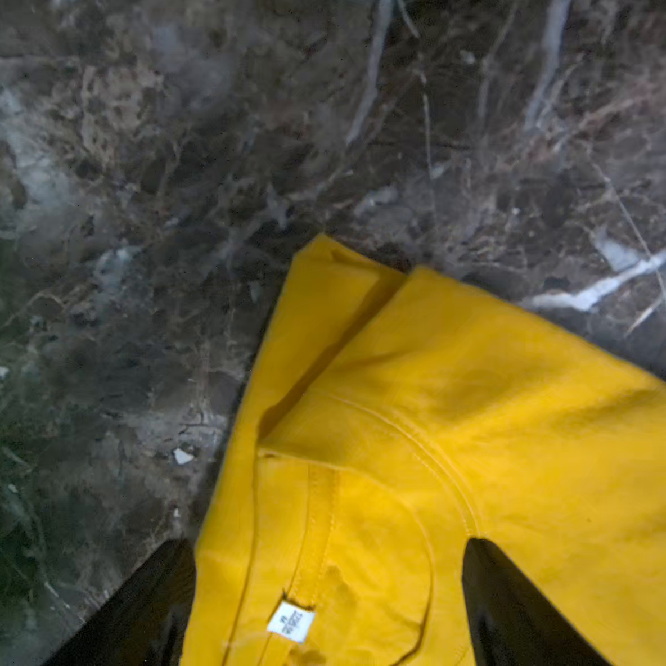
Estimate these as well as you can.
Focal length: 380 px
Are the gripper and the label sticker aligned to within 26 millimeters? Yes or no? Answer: no
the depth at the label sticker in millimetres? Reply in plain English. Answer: It's about 139 millimeters away.
